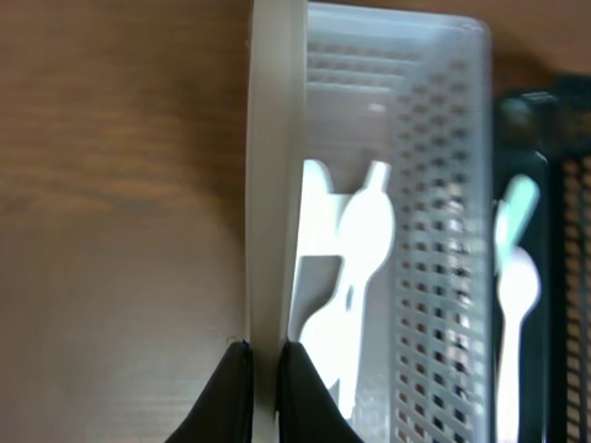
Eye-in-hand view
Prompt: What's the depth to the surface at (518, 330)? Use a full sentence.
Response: As far as I can tell, the surface at (518, 330) is 13 inches from the camera.

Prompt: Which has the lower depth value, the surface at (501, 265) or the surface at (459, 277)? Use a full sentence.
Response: Of the surface at (459, 277) and the surface at (501, 265), the one nearer the lens is the surface at (459, 277).

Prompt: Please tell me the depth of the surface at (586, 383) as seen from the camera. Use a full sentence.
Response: Along the camera's viewing axis, the surface at (586, 383) is 12 inches out.

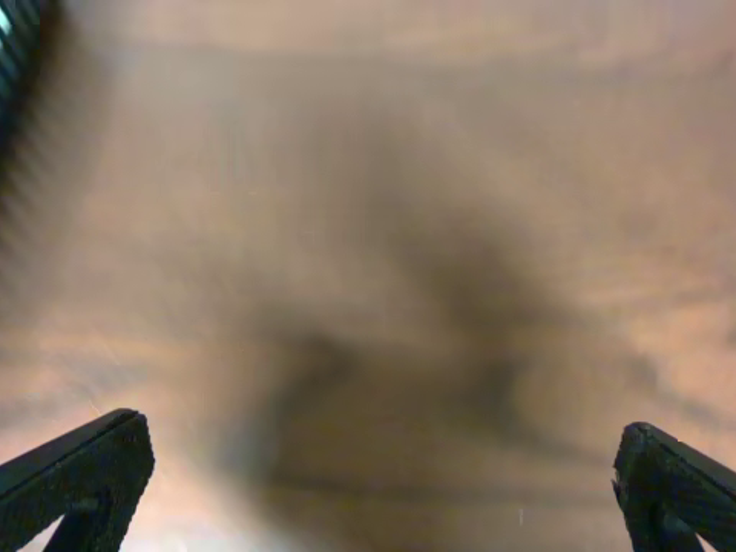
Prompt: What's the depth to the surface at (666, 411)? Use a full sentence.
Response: As far as I can tell, the surface at (666, 411) is 8 inches from the camera.

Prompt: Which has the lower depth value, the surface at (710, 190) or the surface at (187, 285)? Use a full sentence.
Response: Of the surface at (187, 285) and the surface at (710, 190), the one nearer the lens is the surface at (187, 285).

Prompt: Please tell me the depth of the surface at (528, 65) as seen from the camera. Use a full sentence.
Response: Along the camera's viewing axis, the surface at (528, 65) is 11 inches out.

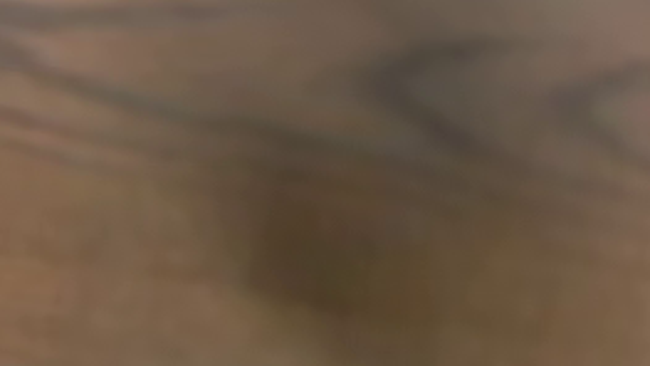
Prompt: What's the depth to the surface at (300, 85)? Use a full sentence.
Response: As far as I can tell, the surface at (300, 85) is 15 inches from the camera.

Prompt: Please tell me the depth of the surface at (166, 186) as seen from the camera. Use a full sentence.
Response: Along the camera's viewing axis, the surface at (166, 186) is 14 inches out.

